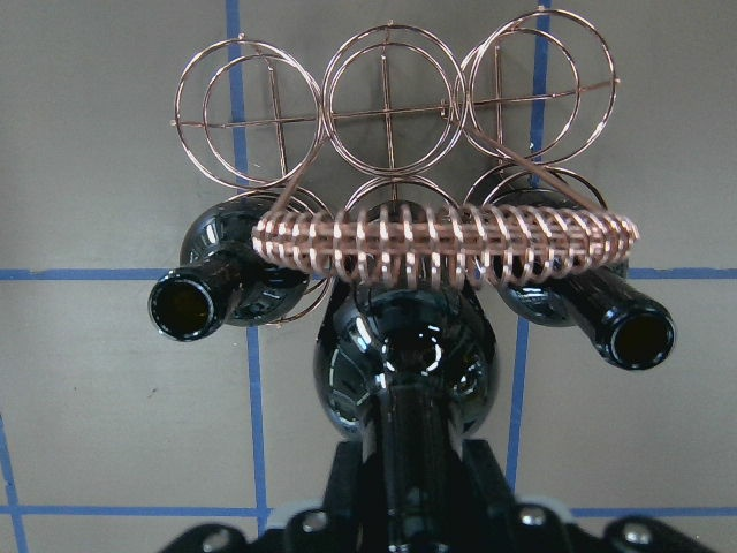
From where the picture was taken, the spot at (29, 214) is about 45 cm away.
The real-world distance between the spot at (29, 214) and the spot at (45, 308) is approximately 8 cm.
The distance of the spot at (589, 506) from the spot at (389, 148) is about 39 cm.
